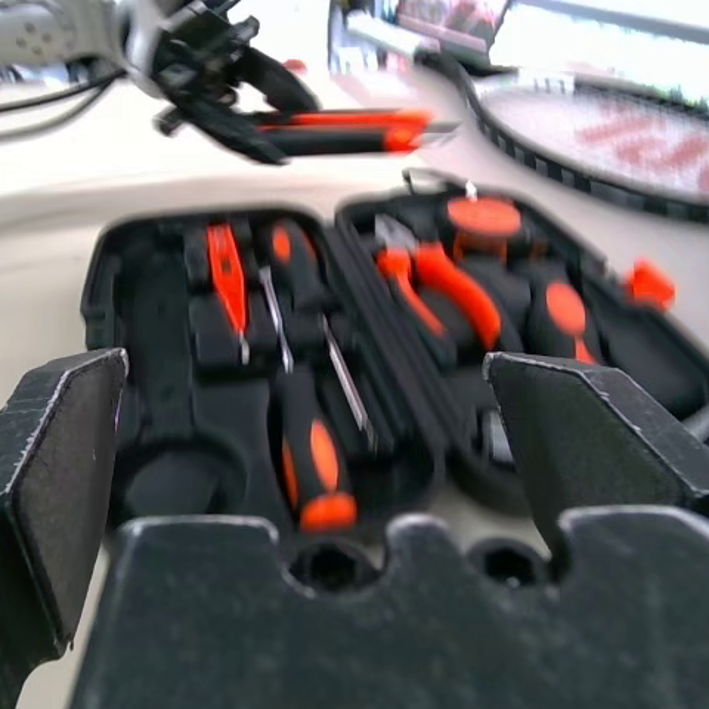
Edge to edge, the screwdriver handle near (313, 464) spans 2.3cm.
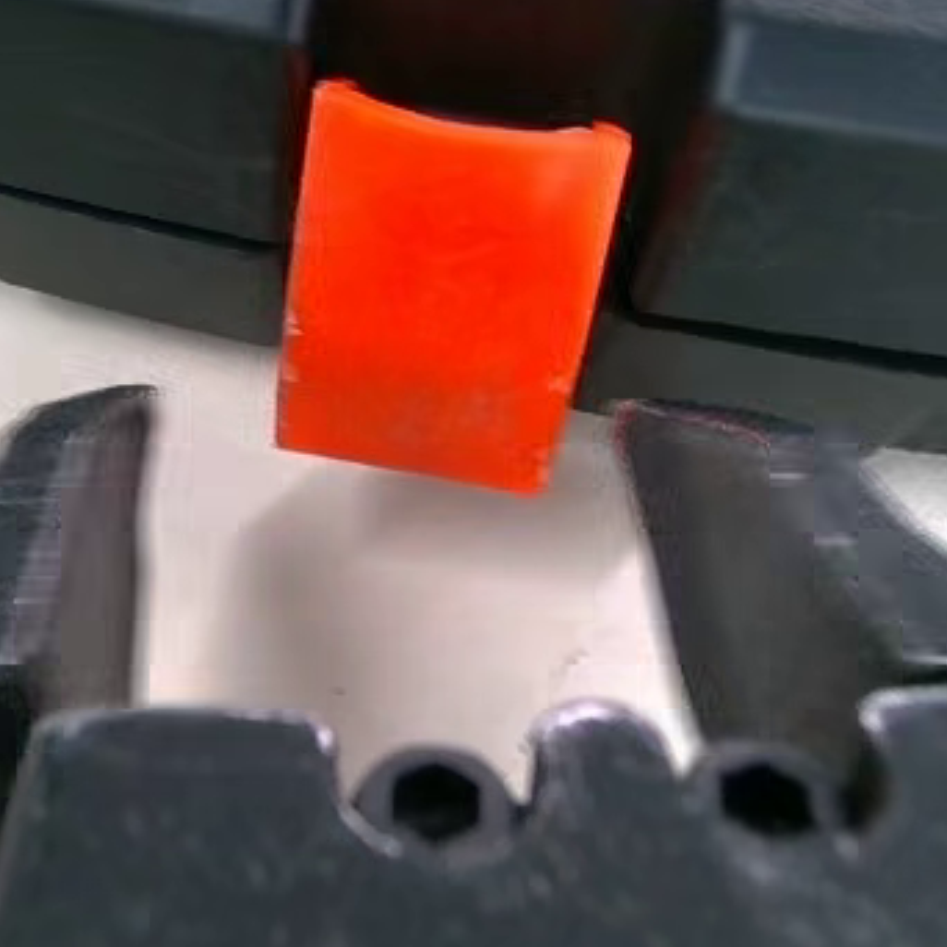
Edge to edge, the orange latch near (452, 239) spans 2.7cm.
